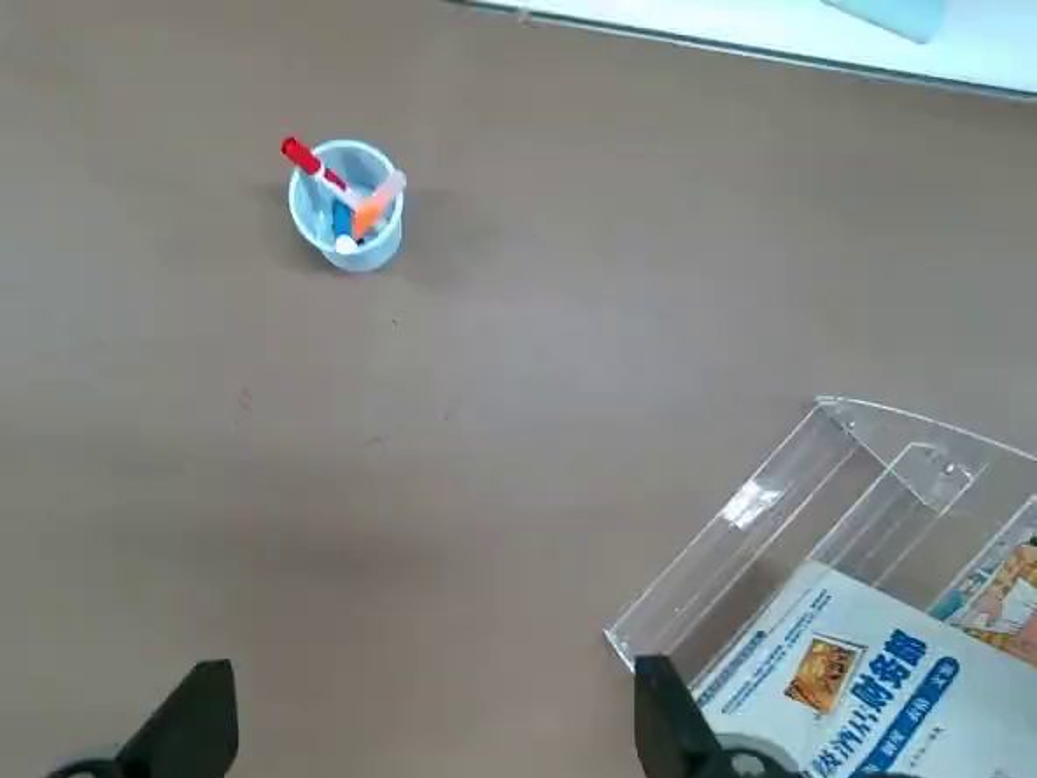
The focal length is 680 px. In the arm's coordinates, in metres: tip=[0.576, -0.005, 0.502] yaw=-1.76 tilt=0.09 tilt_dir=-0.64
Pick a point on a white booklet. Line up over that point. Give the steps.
White booklet: at (899, 684)
Where the gripper would land: (451, 465)
Error right in the picture ≈ 0.303 m
Error up in the picture ≈ -0.136 m
Picture right, in the arm's axes = (cos(yaw), sin(yaw)) = (cos(-1.76), sin(-1.76)) = (-0.188, -0.982)
Picture up, in the arm's axes = (-sin(yaw), cos(yaw)) = (0.982, -0.188)
Move = error right · picture right + error up · picture up = 0.303 · (-0.188, -0.982) + (-0.136) · (0.982, -0.188) = (-0.191, -0.272) m
New position = tip + move = (0.576, -0.005) + (-0.191, -0.272) = (0.385, -0.277) m
Length of the move = √((-0.191)² + (-0.272)²) = 0.332 m
Lined up before the move (within 0.02 m)? 0.332 ≥ 0.02, so no
